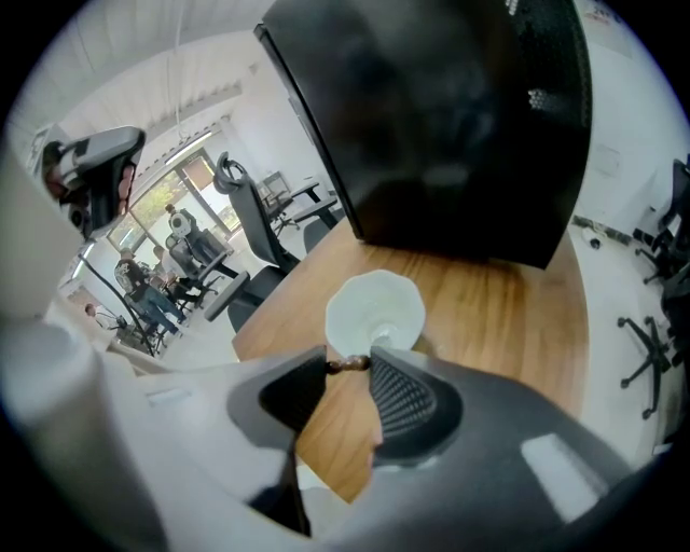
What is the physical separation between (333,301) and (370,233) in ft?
0.673

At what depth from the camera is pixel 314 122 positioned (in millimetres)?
203

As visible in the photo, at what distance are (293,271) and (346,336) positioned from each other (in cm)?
30.2

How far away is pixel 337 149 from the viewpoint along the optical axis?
0.734ft

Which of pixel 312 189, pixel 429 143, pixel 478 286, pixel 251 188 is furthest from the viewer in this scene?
pixel 312 189

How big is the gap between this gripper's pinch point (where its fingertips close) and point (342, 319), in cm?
7.2

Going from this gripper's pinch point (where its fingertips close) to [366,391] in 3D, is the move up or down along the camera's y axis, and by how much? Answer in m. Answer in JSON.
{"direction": "down", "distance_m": 0.106}

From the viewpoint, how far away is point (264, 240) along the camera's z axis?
2.339 feet

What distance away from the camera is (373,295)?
7.64 inches

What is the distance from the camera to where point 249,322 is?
1.156 feet

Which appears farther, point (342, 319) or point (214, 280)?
point (214, 280)

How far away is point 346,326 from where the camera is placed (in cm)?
17.4

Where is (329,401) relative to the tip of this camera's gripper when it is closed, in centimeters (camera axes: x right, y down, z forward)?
(-1.6, 12.9, 7.9)

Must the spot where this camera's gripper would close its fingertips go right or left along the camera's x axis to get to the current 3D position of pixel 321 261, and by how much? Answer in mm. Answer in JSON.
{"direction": "left", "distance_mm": 54}

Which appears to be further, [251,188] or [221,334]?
[221,334]

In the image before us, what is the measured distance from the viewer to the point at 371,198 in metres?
0.270

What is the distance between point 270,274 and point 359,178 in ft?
3.084

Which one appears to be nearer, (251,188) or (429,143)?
(429,143)

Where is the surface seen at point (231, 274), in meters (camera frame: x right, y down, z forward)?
(-0.799, 0.037, 0.990)

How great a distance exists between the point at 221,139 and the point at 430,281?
5.612m

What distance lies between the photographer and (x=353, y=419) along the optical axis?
160mm

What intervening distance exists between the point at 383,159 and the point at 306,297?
0.289 m

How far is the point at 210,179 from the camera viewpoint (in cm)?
339.8

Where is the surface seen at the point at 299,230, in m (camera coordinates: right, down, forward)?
(-0.768, -0.638, 2.554)

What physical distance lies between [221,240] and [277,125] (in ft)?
10.337

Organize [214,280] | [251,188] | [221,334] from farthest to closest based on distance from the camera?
[214,280] > [221,334] > [251,188]

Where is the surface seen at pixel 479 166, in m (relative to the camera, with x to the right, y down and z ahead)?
(0.150, -0.116, 0.133)
